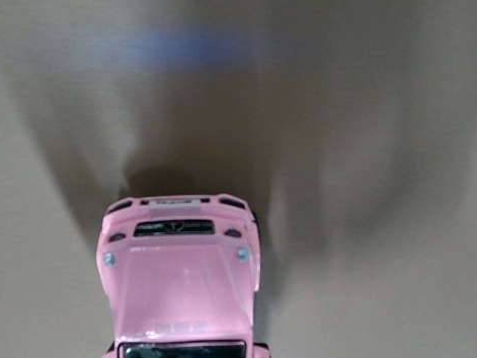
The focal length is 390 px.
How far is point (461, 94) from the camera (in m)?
0.116
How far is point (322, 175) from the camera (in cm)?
13.4
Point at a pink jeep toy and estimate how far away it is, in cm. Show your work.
Location: (178, 259)
Edges: (109, 300), (253, 294)
Apparent span = √((253 - 109)² + (300 - 294)²) = 144 px
True span ≈ 4.5 cm
Depth = focal length · true span / apparent span = 390 · 4.5 / 144 = 12.2 cm
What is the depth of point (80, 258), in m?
0.156
